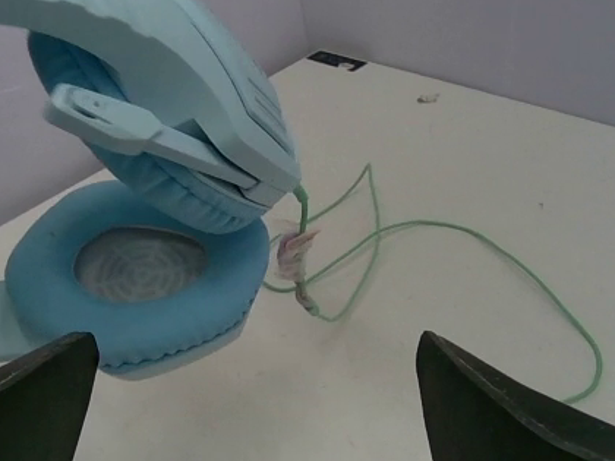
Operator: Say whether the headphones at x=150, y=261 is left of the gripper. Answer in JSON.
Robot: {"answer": true}
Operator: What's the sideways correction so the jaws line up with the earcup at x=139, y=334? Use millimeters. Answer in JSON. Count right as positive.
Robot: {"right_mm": -54}
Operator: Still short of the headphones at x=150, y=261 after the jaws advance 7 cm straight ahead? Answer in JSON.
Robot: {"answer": true}
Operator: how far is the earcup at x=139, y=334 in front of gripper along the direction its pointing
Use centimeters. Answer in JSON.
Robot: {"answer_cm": 5.8}
